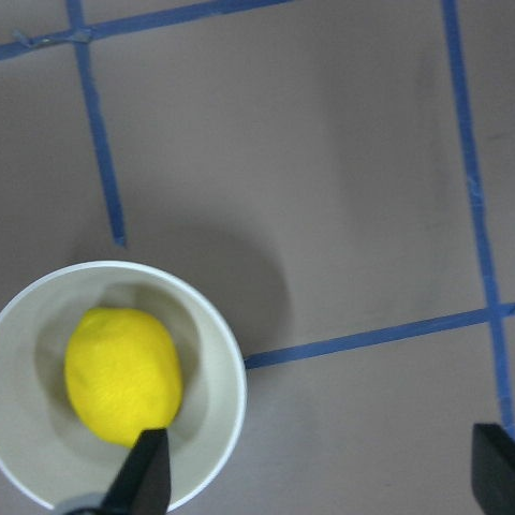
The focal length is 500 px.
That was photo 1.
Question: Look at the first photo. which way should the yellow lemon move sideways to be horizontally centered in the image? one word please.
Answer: right

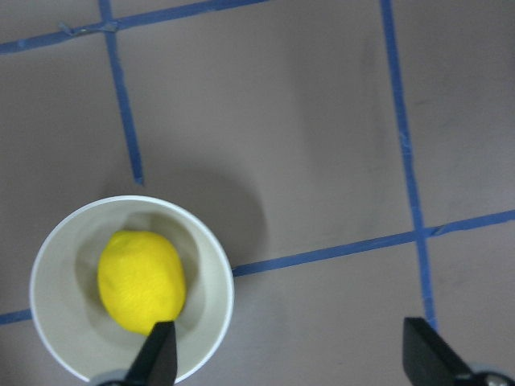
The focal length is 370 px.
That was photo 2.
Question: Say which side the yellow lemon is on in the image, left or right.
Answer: left

